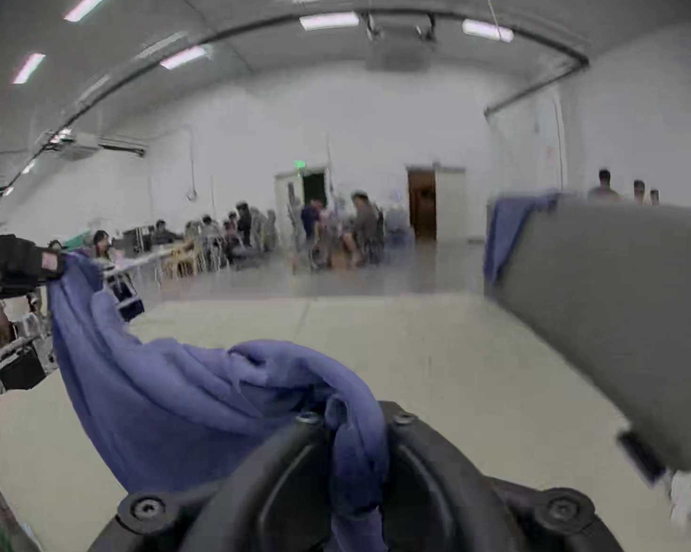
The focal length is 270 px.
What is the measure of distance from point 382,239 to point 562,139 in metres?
5.879

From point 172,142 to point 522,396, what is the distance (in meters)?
9.717

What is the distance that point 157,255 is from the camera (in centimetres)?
205.8

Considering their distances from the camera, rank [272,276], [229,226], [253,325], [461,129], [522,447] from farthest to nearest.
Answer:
[461,129], [229,226], [272,276], [253,325], [522,447]

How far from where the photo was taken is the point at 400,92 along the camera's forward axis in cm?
614.2

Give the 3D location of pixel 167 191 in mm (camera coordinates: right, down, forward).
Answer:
(-5648, -2767, 7100)

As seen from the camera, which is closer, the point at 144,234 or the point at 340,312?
the point at 340,312

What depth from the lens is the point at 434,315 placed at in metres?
1.088

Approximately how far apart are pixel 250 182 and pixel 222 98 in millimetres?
2901

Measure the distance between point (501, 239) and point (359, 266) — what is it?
142.19 inches

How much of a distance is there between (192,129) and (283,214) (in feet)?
13.605

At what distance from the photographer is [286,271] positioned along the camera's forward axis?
183.42 inches

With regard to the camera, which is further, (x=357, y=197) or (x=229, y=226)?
(x=229, y=226)

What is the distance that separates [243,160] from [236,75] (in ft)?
8.275

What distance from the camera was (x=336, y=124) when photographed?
6503 mm

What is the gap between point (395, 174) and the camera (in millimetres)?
6774

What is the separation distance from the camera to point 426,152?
6549mm

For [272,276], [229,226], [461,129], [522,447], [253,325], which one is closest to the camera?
[522,447]

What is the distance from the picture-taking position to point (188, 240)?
16.472ft

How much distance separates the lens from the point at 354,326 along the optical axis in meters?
1.040

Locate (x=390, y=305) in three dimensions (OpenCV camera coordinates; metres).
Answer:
(0.213, 0.140, 1.254)

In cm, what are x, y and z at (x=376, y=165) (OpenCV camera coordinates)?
(79.3, -295.2, 673.9)

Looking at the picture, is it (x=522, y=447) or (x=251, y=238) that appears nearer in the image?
(x=522, y=447)
